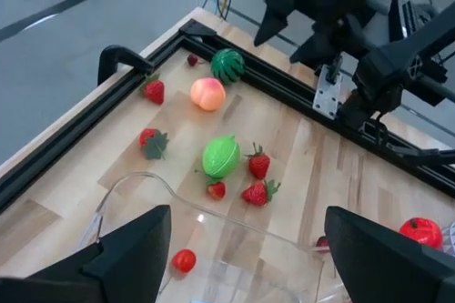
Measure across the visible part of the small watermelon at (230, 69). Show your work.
Actual span ≈ 5.9 cm
Opposite edges: (215, 54), (239, 78)
Span in the image = √((239 − 215)² + (78 − 54)²) = 34 px
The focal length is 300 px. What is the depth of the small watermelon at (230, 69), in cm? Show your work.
Distance from the camera = focal length × actual span / span in the image = 300 × 5.9 / 34 = 52.1 cm
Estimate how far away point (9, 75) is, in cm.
143.0
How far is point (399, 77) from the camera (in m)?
0.463
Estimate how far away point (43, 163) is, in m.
0.333
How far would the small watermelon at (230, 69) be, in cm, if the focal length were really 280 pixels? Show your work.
Distance from the camera = focal length × actual span / span in the image = 280 × 5.9 / 34 = 48.6 cm
